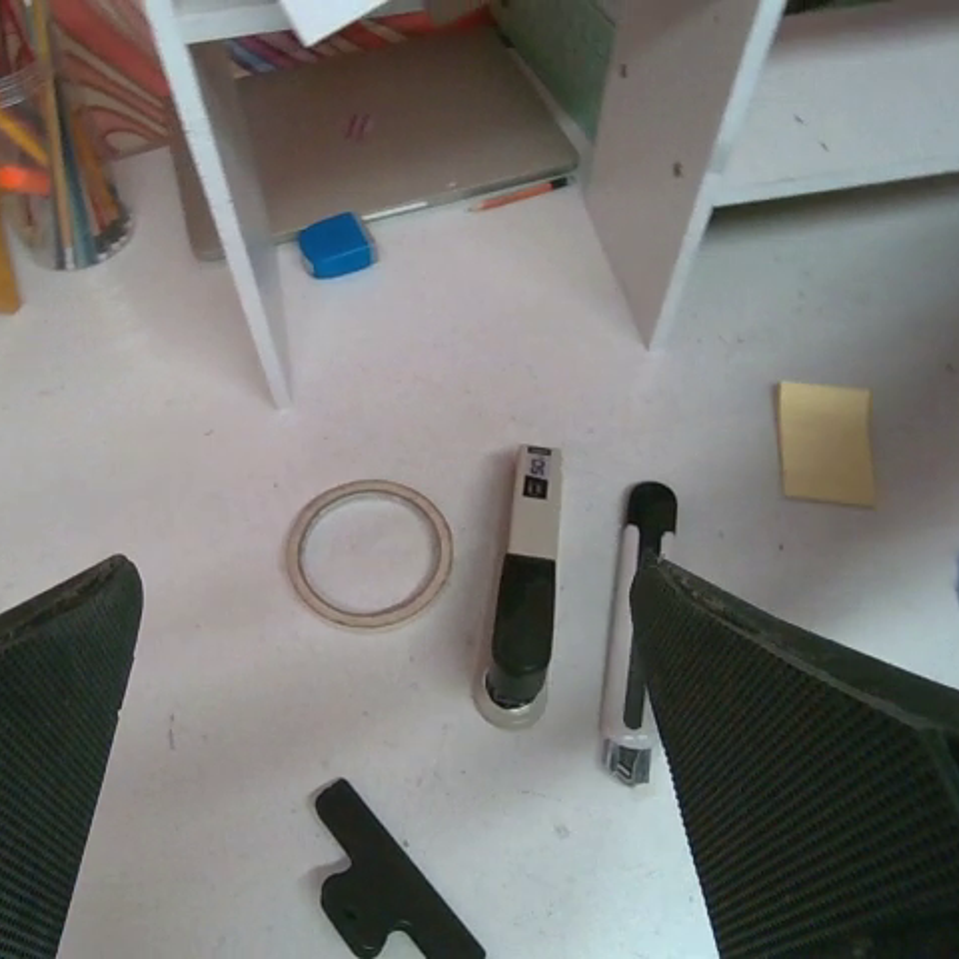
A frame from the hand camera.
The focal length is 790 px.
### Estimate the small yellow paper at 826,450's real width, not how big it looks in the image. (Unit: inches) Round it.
around 2 inches

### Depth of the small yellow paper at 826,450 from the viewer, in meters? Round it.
around 0.46 meters

